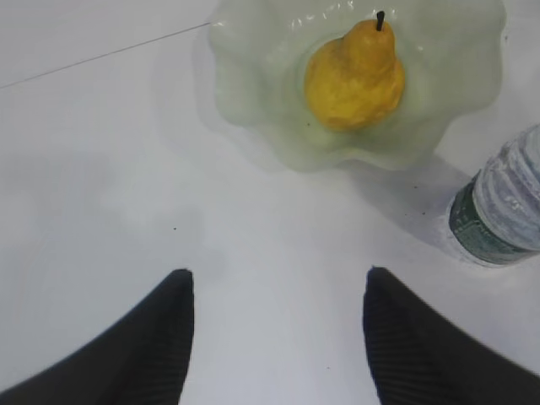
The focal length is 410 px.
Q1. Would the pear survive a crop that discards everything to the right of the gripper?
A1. no

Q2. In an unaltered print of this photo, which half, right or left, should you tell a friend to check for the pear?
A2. right

